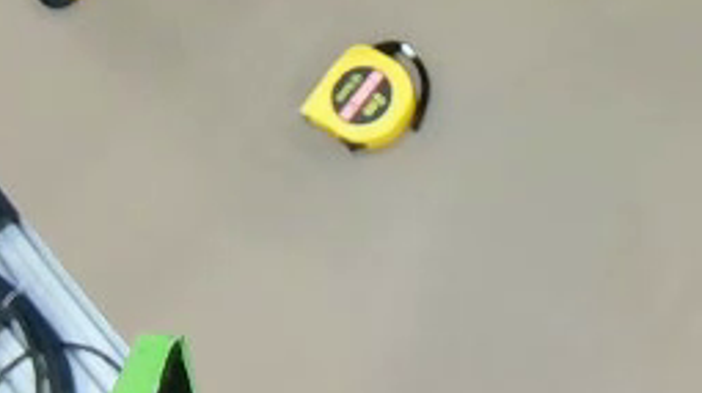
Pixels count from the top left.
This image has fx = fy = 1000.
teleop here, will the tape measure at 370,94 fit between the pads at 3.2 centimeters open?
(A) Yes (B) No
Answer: B
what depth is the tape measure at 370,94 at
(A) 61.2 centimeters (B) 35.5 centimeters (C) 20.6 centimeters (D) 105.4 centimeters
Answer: A
